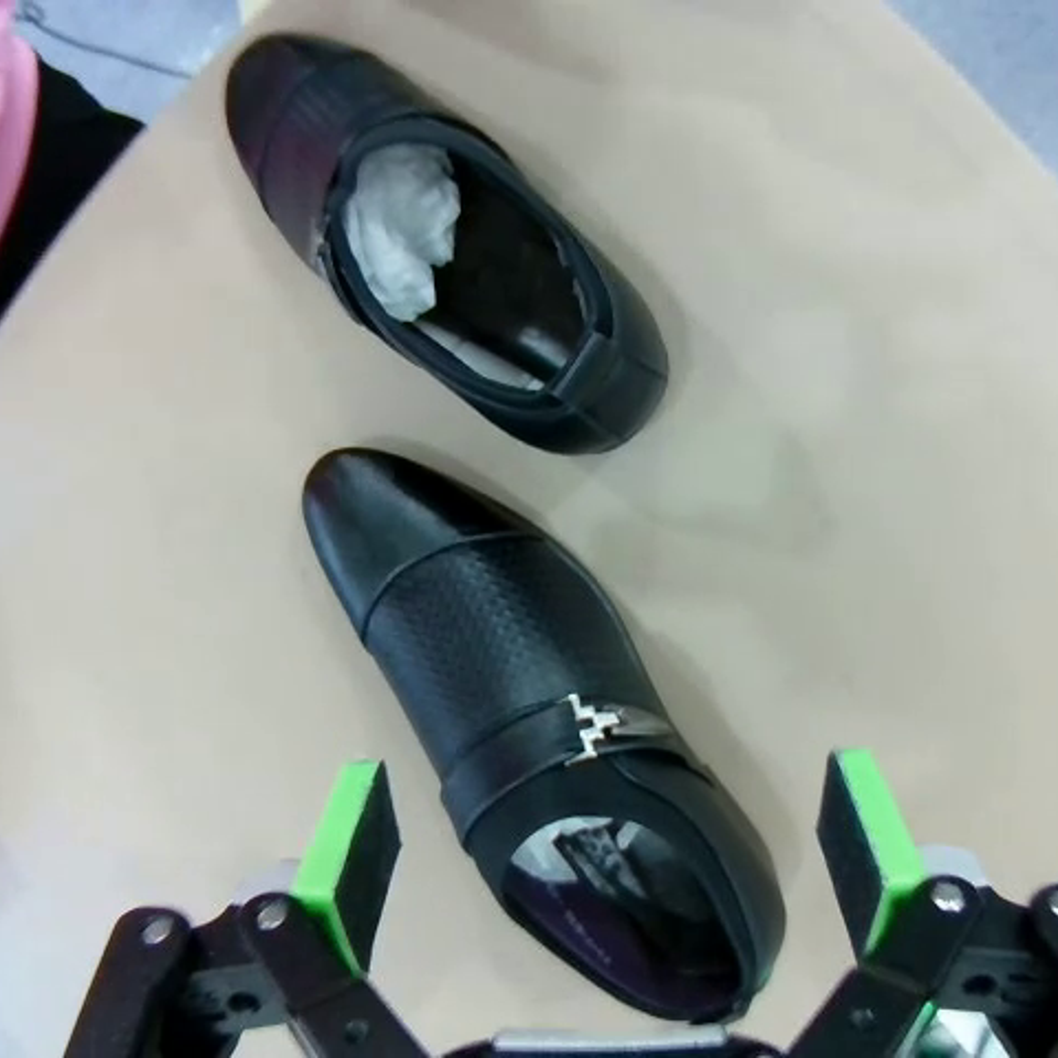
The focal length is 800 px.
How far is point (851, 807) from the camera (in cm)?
11.7
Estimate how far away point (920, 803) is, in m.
0.32
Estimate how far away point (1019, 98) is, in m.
1.05
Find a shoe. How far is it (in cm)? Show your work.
Pixel: (649, 920)
Edge pixels: (442, 791), (642, 665)
Apparent size = sqrt((642 - 442)^2 + (791 - 665)^2) = 236 px
True size ≈ 9.0 cm
Depth = focal length * true size / apparent size = 800 * 9.0 / 236 = 30.5 cm
